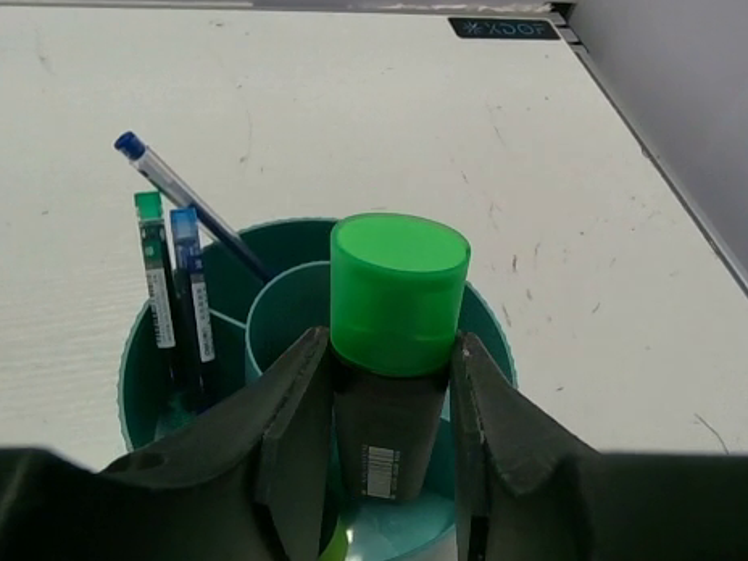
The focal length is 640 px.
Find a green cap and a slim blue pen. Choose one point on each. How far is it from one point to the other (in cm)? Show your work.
Green cap: at (398, 266), depth ≈ 11.5 cm
Slim blue pen: at (129, 145), depth ≈ 22.0 cm
Difference in the image plane ≈ 10.6 cm
Depth difference = 22.0 - 11.5 = 10.5 cm
Total distance = √(difference in the image plane² + depth difference²) = √(10.6² + 10.5²) = 14.9 cm
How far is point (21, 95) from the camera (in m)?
0.42
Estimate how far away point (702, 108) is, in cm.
53.9
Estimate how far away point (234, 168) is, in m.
0.42
